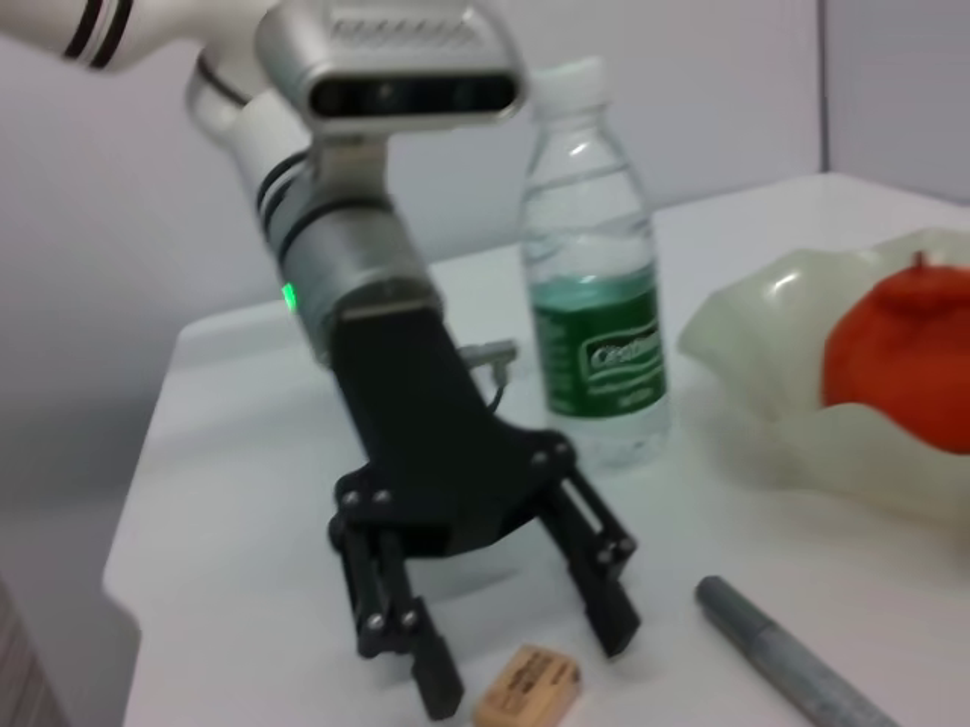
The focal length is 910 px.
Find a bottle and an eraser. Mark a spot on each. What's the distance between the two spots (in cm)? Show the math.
Bottle: at (594, 303), depth: about 39.2 cm
Eraser: at (529, 686), depth: about 28.8 cm
Difference across the image: about 13.1 cm
Depth difference = 39.2 - 28.8 = 10.4 cm
Distance = sqrt(difference across the image^2 + depth difference^2) = sqrt(13.1^2 + 10.4^2) = 16.7 cm
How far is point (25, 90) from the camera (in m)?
0.708
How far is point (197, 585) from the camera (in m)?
0.398
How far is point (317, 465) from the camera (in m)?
0.483
